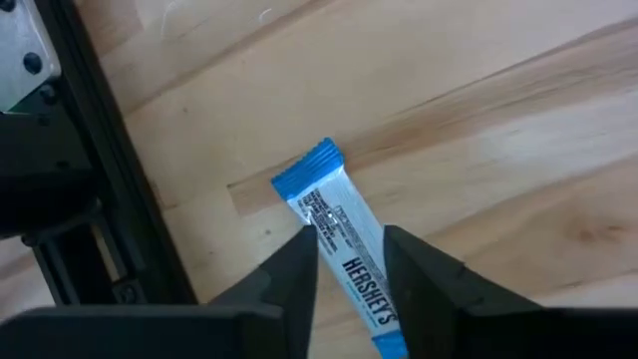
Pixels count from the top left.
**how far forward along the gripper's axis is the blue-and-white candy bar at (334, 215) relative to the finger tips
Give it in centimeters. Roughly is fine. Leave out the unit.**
3

